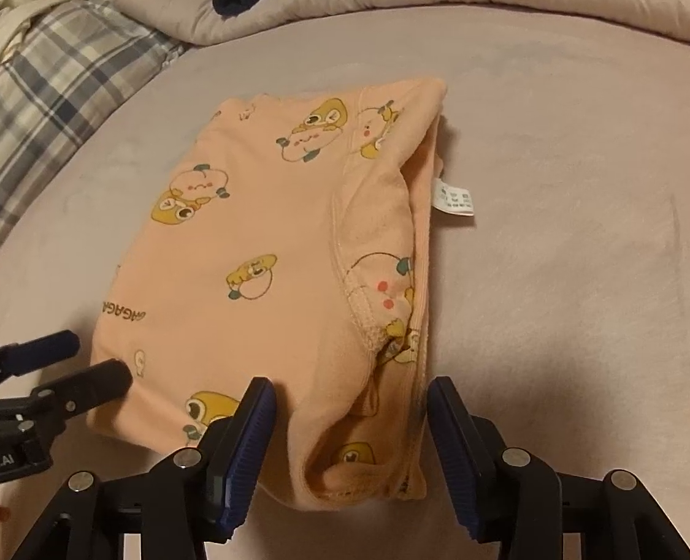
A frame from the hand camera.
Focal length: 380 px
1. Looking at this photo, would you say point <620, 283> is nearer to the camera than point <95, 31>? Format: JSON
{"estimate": true}
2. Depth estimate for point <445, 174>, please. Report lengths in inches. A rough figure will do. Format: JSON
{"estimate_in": 6}
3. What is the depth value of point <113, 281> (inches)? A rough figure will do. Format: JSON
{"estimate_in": 5}
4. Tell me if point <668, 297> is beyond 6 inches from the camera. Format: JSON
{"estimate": false}
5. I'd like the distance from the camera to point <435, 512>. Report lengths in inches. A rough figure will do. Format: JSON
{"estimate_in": 3}
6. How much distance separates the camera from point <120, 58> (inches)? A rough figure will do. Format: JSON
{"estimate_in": 15}
